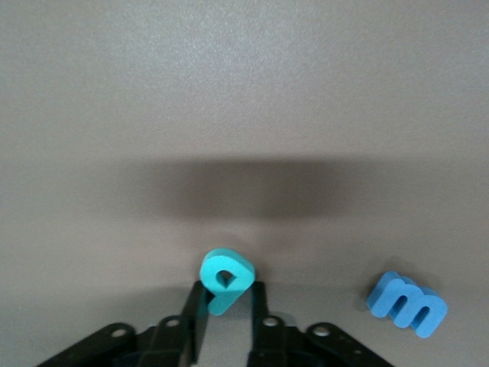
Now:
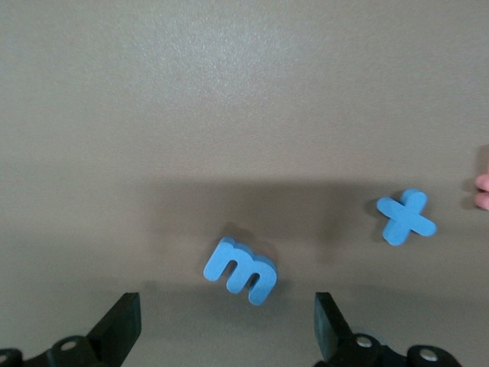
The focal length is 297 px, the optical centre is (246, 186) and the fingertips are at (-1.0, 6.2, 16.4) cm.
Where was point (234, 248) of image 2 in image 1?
[406, 284]
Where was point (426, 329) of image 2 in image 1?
out of view
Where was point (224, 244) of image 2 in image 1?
[395, 280]
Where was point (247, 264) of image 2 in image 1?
[417, 299]
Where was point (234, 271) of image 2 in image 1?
[403, 307]
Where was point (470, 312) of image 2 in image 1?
out of view
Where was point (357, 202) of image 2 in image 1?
out of view
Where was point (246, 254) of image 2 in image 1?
[417, 289]
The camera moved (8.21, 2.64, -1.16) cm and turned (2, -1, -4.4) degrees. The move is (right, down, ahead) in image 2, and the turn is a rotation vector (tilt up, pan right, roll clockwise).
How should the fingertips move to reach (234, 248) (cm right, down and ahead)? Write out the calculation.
In image 1: (406, 284)
Lens distortion: small
Corrected for the turn = (406, 284) rotated by (-2, 1, 4.4) degrees = (406, 309)
Shift in x = 406 − 234 = 172 px
Pixels from centre = 406 − 246 = 160 px
Depth = (focal length × move right − pixels from centre × move ahead) ÷ shift = (297 × 8.21 − 160 × (-1.16)) ÷ 172 = (2438.37 − (-185.6)) ÷ 172 = 2623.97 ÷ 172 = 15.3 cm
Right of the camera = (x − centre x) × depth ÷ focal length = (234 − 246) × 15.3 ÷ 297 = -0.6 cm
Down from the camera = (y − centre y) × depth ÷ focal length = (248 − 186) × 15.3 ÷ 297 = 3.2 cm
From the fingertips = (right, down, depth) − fingertips = (-0.6, 3.2, 15.3) − (-1.0, 6.2, 16.4) = (0.4, -3.0, -1.1) cm
Between the fingers? no
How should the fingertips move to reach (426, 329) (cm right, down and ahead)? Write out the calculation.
In image 1: out of view, so can't triangulate
Depth by eye ≈ 16.3 cm
Right of the camera = (x − centre x) × depth ÷ focal length = (426 − 246) × 16.3 ÷ 297 = 9.9 cm
Down from the camera = (y − centre y) × depth ÷ focal length = (329 − 186) × 16.3 ÷ 297 = 7.8 cm
From the fingertips = (right, down, depth) − fingertips = (9.9, 7.8, 16.3) − (-1.0, 6.2, 16.4) = (10.9, 1.6, -0.1) cm
Between the fingers? no
